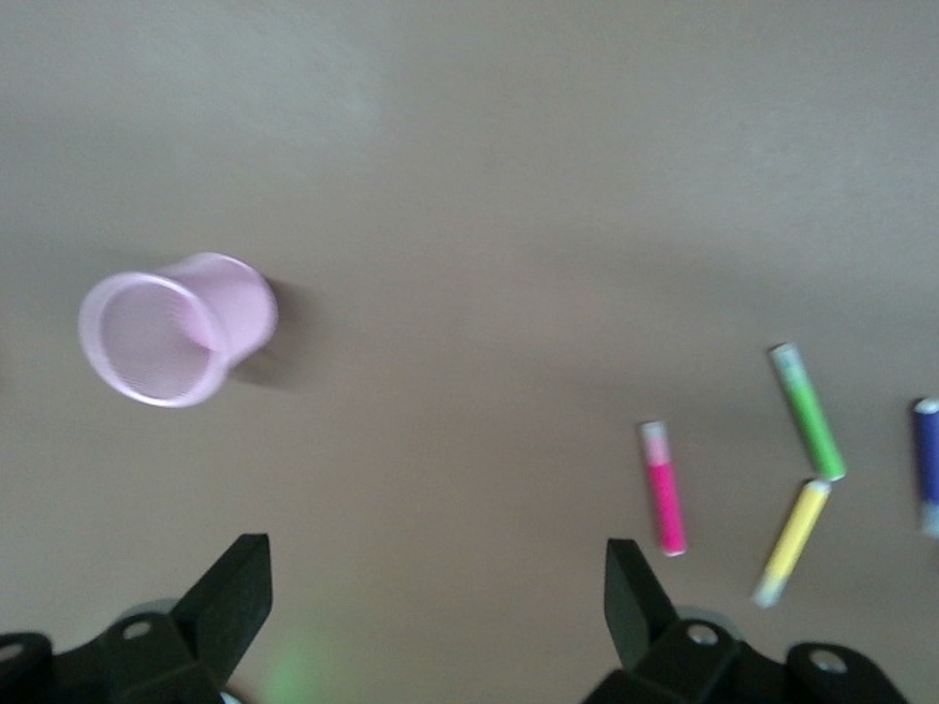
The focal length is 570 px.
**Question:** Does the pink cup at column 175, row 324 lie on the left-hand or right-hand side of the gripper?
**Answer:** Going by the photo, left.

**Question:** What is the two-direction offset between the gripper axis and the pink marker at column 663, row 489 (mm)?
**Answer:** Shift 173 millimetres right and 78 millimetres down.

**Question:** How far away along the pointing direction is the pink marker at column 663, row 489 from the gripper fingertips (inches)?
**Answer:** Approx. 12.5 inches.

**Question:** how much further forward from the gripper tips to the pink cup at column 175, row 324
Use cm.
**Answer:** 29.2 centimetres ahead.

